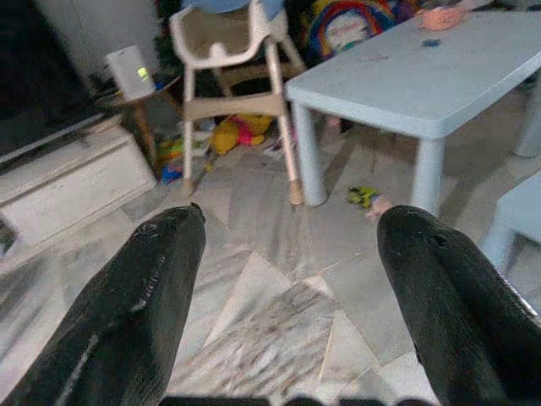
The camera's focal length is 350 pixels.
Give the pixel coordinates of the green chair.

There isn't a green chair in this view.

